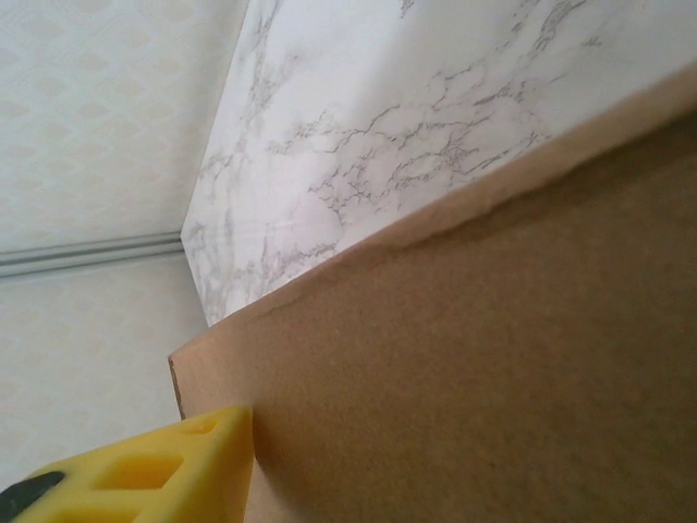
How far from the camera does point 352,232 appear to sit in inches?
12.42

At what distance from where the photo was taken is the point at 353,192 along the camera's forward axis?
306 millimetres

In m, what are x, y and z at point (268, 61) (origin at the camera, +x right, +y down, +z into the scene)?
(-0.070, -0.178, 0.373)

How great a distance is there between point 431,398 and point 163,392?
68.1 centimetres

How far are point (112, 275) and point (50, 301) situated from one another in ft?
0.310

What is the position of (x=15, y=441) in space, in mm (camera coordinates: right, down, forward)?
(-429, 228, 548)

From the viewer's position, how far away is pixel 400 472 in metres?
0.068

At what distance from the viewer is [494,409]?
0.185 ft

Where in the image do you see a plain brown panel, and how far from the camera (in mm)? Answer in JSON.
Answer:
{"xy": [490, 360], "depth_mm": 57}

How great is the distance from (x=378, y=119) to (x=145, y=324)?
0.573 metres

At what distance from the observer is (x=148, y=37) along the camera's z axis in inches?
16.05

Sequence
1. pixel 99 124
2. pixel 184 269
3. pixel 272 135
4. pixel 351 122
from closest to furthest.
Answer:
pixel 351 122
pixel 272 135
pixel 99 124
pixel 184 269

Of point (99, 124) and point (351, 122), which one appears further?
point (99, 124)

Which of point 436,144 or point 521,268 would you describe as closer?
point 521,268

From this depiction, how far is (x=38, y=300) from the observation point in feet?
2.087

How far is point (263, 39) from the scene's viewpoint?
1.232 feet

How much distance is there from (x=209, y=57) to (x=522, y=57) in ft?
1.225

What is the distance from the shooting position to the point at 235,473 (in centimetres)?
7.8
